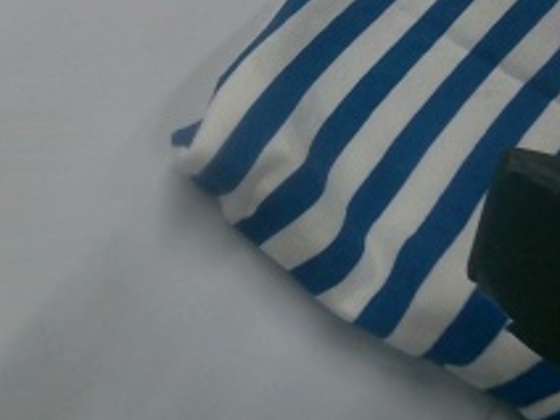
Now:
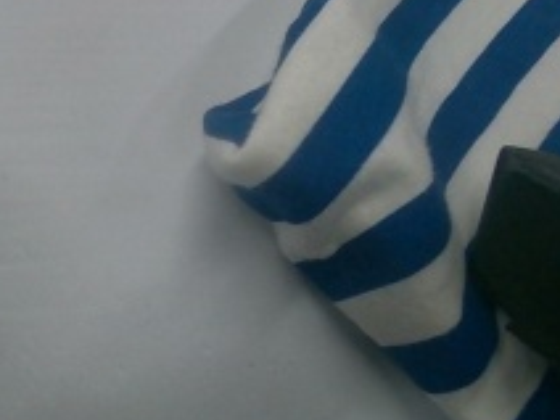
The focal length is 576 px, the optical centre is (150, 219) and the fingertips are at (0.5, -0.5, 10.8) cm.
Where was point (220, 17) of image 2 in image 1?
[180, 72]
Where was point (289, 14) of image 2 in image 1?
[220, 70]
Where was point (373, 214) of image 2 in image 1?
[271, 184]
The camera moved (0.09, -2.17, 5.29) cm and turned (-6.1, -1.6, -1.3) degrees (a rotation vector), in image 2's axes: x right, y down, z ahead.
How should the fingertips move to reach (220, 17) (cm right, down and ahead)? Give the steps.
Same point in image 1: (180, 72)
Lens distortion: small, but there's too little parallax to triangulate reliably
Depth ≈ 12.3 cm
Right of the camera = (x − centre x) × depth / focal length = (220 − 150) × 12.3 / 576 = 1.5 cm
Down from the camera = (y − centre y) × depth / focal length = (17 − 219) × 12.3 / 576 = -4.3 cm
From the fingertips = (right, down, depth) − fingertips = (1.5, -4.3, 12.3) − (0.5, -0.5, 10.8) = (1.0, -3.8, 1.5) cm
Between the fingers? no
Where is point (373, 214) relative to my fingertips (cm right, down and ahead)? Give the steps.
Same point in image 1: (271, 184)
Lens distortion: small
Corrected for the turn = (271, 184) rotated by (6.1, 1.6, 1.3) degrees = (291, 124)
Shift in y = 124 − 214 = -90 px
Pixels from centre = 124 − 219 = -95 px
Depth = (focal length × move down − pixels from centre × move ahead) / shift = (576 × (-2.17) − (-95) × 5.29) / (-90) = (-1249.92 − (-502.55)) / (-90) = -747.37 / (-90) = 8.3 cm
Right of the camera = (x − centre x) × depth / focal length = (373 − 150) × 8.3 / 576 = 3.2 cm
Down from the camera = (y − centre y) × depth / focal length = (214 − 219) × 8.3 / 576 = -0.1 cm
From the fingertips = (right, down, depth) − fingertips = (3.2, -0.1, 8.3) − (0.5, -0.5, 10.8) = (2.7, 0.4, -2.5) cm
Between the fingers? maybe
